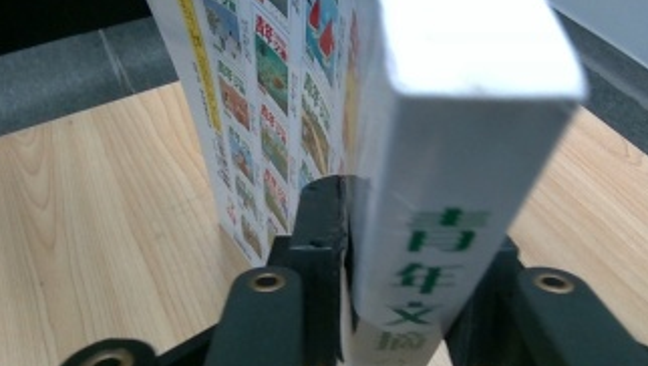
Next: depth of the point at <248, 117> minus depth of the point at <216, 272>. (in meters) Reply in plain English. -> Depth difference is -0.129 m.
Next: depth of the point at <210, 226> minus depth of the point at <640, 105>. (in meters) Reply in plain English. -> Depth difference is -0.954 m.
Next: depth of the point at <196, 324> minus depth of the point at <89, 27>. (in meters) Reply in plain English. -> Depth difference is -1.057 m.
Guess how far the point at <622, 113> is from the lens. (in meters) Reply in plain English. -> It's about 1.267 m away.
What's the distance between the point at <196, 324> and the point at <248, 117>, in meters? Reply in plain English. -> ~0.168 m
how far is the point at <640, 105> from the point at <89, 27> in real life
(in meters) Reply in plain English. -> Estimated: 1.695 m.
